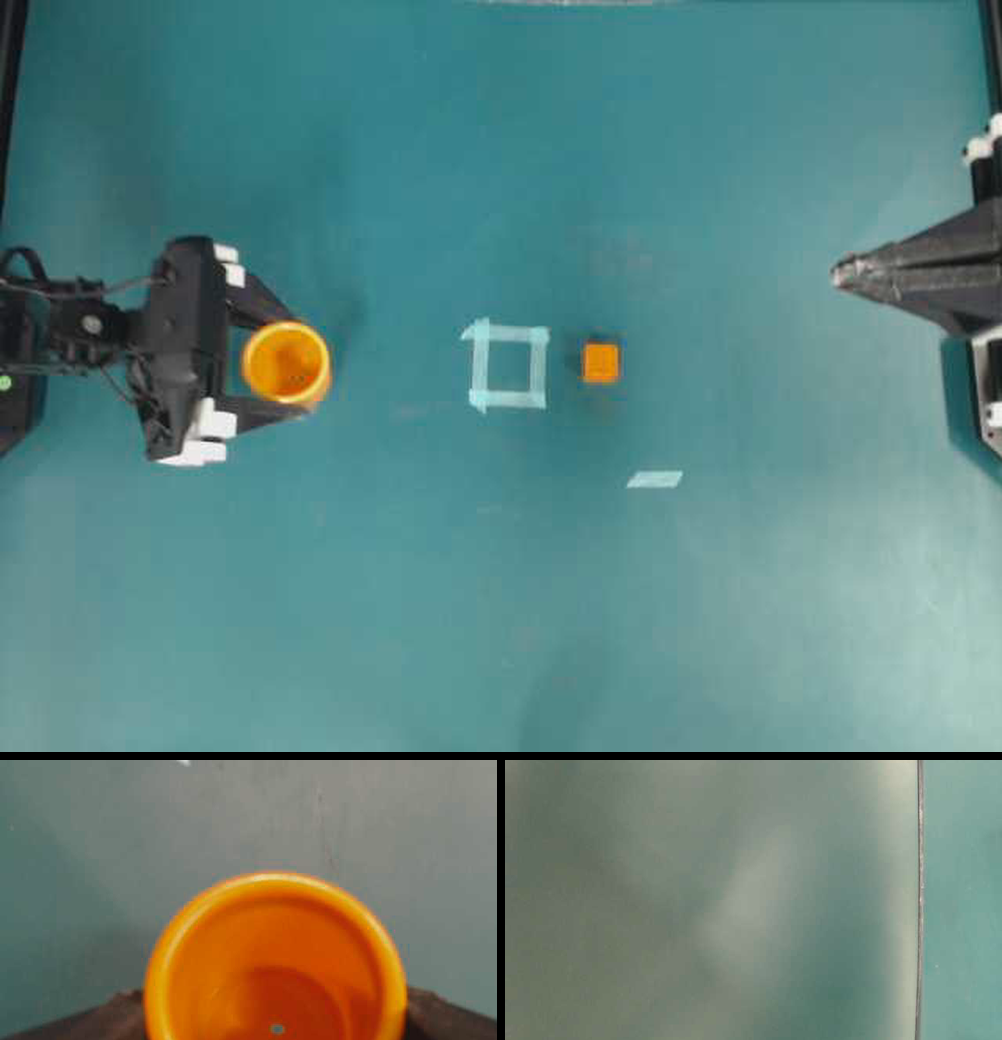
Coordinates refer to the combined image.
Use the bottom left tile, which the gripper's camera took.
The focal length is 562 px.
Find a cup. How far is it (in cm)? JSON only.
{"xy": [275, 999], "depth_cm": 16.3}
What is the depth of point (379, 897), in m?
0.201
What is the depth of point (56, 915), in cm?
19.5
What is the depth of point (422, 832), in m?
0.213
